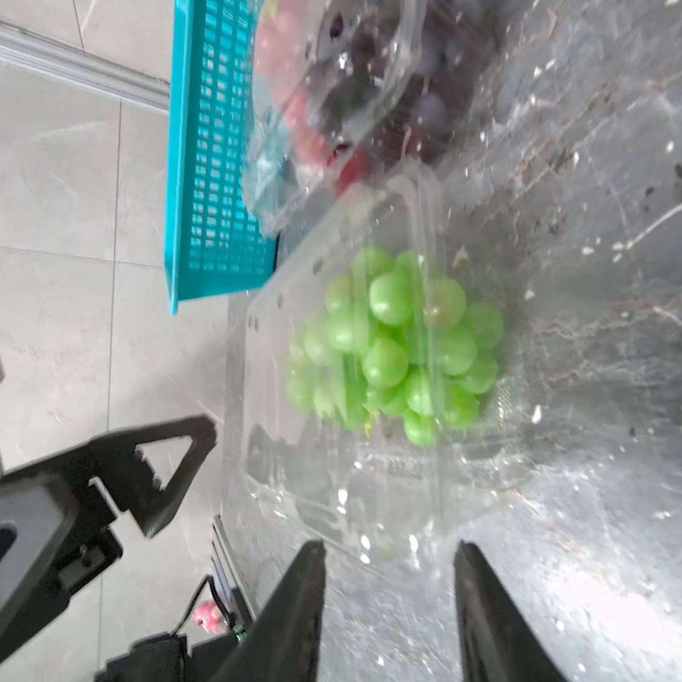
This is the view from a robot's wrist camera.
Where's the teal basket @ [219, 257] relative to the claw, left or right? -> Left
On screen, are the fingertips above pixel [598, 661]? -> Yes
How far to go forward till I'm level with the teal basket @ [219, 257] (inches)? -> 12.9 inches
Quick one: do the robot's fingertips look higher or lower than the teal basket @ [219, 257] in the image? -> Lower
